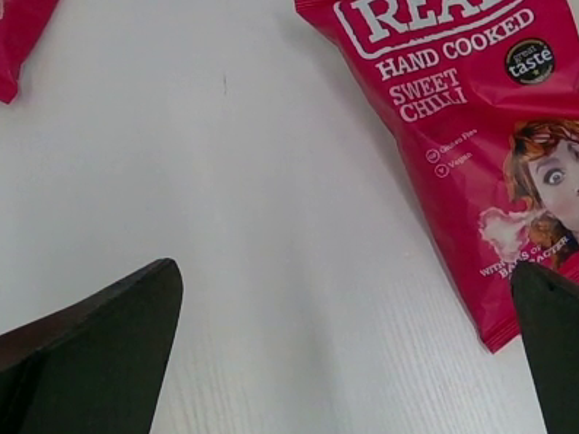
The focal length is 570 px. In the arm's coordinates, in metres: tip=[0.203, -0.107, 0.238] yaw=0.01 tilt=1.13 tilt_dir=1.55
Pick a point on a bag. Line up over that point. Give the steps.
Bag: at (533, 168)
Going straight down, the gripper lands at: (329, 323)
Offset right in the picture ~ 0.122 m
Offset up in the picture ~ 0.093 m
Picture right, in the arm's axes = (cos(yaw), sin(yaw)) = (cos(0.01), sin(0.01)) = (1.000, 0.010)
Picture up, in the arm's axes = (-sin(yaw), cos(yaw)) = (-0.010, 1.000)
Move = offset right * picture right + offset up * picture up = 0.122 * (1.000, 0.010) + 0.093 * (-0.010, 1.000) = (0.121, 0.094) m
New position = tip + move = (0.203, -0.107) + (0.121, 0.094) = (0.324, -0.013) m
Distance to move = sqrt(0.121**2 + 0.094**2) = 0.153 m
Lined up before moving (within 0.02 m)? 0.153 >= 0.02, so no
